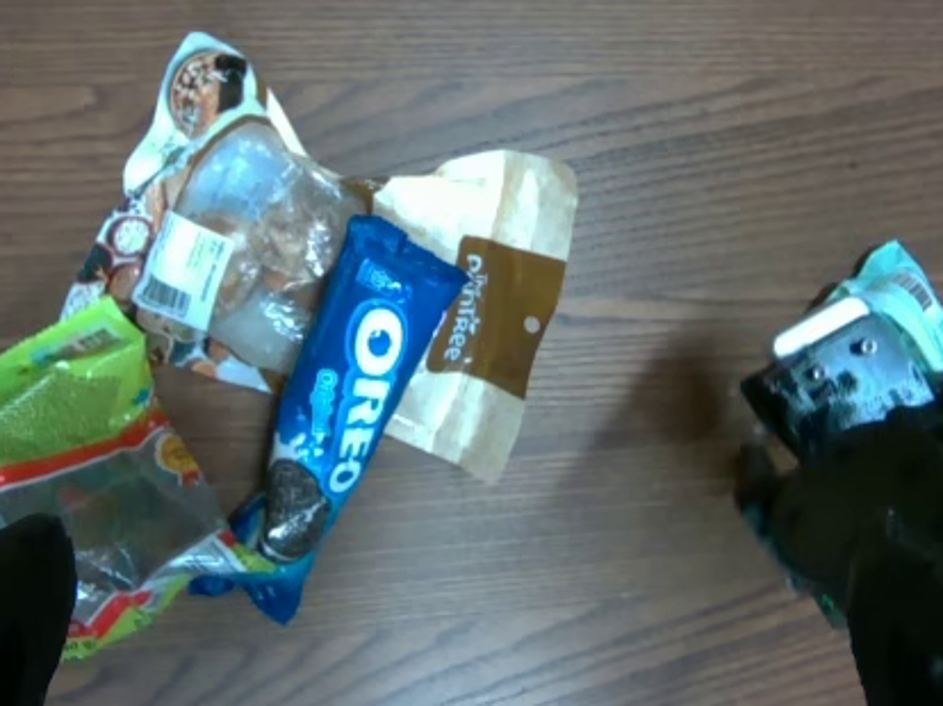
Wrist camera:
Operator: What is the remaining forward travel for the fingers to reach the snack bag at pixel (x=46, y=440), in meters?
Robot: about 0.180 m
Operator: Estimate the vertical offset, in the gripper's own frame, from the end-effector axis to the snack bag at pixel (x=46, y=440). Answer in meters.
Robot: 0.117 m down
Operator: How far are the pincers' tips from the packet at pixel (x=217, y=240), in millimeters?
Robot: about 264 mm
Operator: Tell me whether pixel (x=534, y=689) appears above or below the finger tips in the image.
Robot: below
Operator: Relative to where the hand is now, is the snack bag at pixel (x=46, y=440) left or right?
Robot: left
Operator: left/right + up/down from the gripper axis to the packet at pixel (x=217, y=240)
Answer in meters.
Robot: 0.105 m left and 0.050 m down
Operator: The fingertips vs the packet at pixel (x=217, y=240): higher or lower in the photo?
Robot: lower
